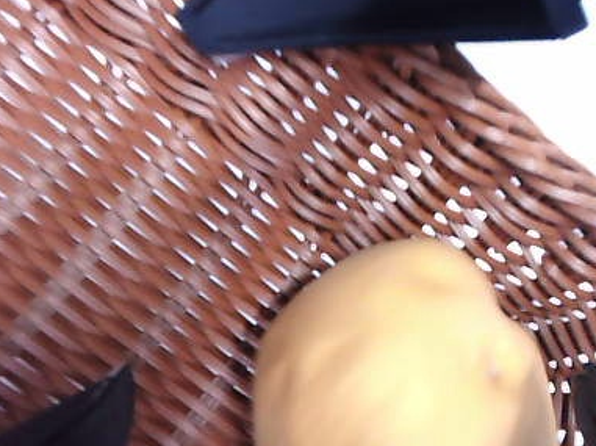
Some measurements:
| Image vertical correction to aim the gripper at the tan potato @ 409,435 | down |
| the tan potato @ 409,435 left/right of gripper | right |
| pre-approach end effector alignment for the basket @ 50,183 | left by 81 mm, then up by 21 mm |
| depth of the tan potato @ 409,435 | 142 mm |
